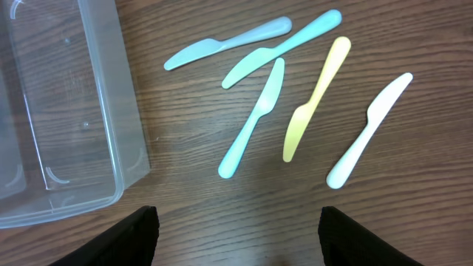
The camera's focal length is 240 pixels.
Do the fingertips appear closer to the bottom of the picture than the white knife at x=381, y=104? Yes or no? Yes.
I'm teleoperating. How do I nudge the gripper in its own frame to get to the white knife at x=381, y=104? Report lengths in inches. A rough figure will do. It's 7 in to the right, 1 in down and 9 in forward.
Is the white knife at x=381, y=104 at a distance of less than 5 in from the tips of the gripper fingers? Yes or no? no
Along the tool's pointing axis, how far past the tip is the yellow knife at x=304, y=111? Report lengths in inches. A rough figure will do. Estimated 9 in.
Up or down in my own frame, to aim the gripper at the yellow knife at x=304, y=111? Move the gripper down.
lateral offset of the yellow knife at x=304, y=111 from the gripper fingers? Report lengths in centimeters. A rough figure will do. Something like 9 cm to the right.
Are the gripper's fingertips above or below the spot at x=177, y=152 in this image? In the image, the gripper's fingertips are below the spot at x=177, y=152.
